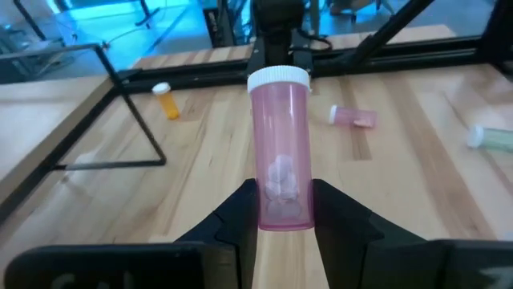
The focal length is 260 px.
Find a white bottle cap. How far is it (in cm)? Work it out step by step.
Location: (282, 73)
Edge pixels: (248, 80), (309, 77)
Size in the image = √((309 - 248)² + (80 - 77)²) = 61 px
Physical size ≈ 2.5 cm
Depth = focal length · physical size / size in the image = 260 · 2.5 / 61 = 10.7 cm
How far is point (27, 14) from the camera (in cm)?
345.0
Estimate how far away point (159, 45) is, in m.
2.987
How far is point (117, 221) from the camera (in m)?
0.323
